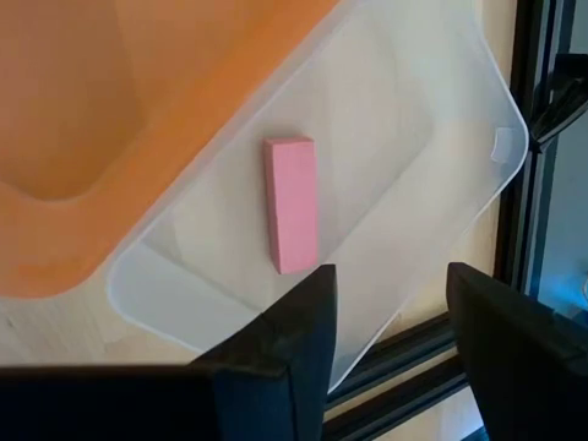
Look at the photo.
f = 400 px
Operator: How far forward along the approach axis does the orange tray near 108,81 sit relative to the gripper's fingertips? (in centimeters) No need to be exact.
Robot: Roughly 9 centimeters ahead of the tips.
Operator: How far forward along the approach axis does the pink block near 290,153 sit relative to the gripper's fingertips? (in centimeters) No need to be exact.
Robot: Roughly 11 centimeters ahead of the tips.
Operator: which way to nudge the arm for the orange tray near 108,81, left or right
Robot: Left for the orange tray near 108,81.
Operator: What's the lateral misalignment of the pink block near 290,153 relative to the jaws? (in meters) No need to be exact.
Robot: 0.04 meters to the left.
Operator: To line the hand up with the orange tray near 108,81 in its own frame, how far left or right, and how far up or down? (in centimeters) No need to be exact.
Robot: Move the gripper 12 centimeters to the left and 5 centimeters up.
